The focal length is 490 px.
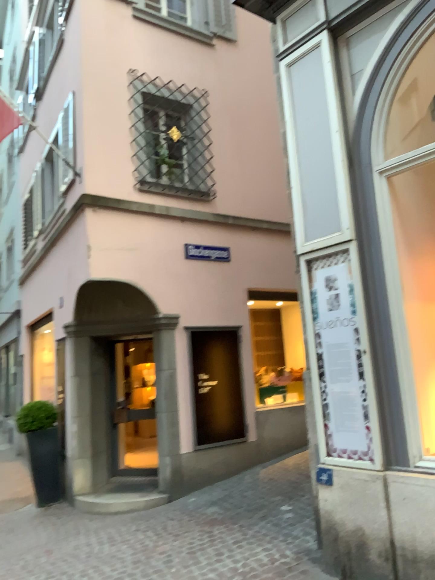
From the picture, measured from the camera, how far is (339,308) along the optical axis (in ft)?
11.8

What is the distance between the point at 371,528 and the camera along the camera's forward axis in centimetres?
322

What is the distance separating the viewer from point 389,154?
368 centimetres

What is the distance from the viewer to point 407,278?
342 centimetres

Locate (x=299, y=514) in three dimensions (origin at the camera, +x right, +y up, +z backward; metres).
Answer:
(0.79, -2.21, -4.65)

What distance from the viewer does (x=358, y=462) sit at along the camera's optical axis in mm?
3383

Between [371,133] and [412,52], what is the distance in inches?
23.7

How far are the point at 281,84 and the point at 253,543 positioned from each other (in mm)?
3921

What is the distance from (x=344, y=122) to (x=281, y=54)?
39.2 inches

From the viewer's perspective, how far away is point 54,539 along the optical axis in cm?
479

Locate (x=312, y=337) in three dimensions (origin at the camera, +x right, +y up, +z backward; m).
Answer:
(0.74, -0.42, -3.76)

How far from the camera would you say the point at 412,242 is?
349cm

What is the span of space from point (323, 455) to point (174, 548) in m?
1.63

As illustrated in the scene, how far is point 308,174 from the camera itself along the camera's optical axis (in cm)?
387

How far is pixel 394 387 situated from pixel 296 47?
2.81m

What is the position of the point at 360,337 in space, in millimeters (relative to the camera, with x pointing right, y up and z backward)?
(1014, -380, -3430)

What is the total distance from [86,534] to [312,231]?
146 inches

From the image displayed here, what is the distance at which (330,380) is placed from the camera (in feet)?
11.9
